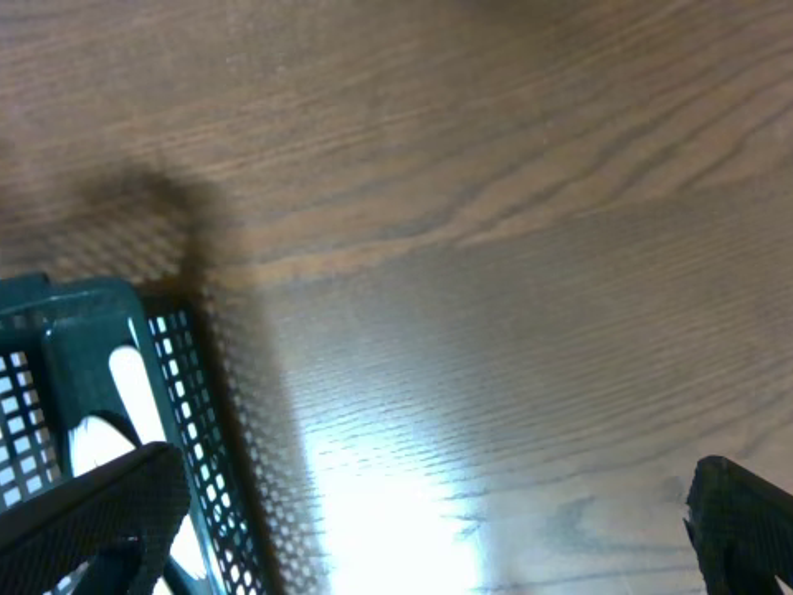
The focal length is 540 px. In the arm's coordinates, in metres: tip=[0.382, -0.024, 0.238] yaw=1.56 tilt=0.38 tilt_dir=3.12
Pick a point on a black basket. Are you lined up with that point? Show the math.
Black basket: at (10, 352)
Spot straight below the gripper: (432, 332)
Gap right in the picture ≈ -0.252 m
Gap up in the picture ≈ -0.012 m
Picture right, in the arm's axes = (cos(yaw), sin(yaw)) = (cos(1.56), sin(1.56)) = (0.011, 1.000)
Picture up, in the arm's axes = (-sin(yaw), cos(yaw)) = (-1.000, 0.011)
Move = gap right × picture right + gap up × picture up = -0.252 × (0.011, 1.000) + (-0.012) × (-1.000, 0.011) = (0.009, -0.252) m
New position = tip + move = (0.382, -0.024) + (0.009, -0.252) = (0.391, -0.276) m
Distance to move = √(0.009² + (-0.252)²) = 0.252 m
Lined up (within 0.02 m)? 0.252 ≥ 0.02, so no
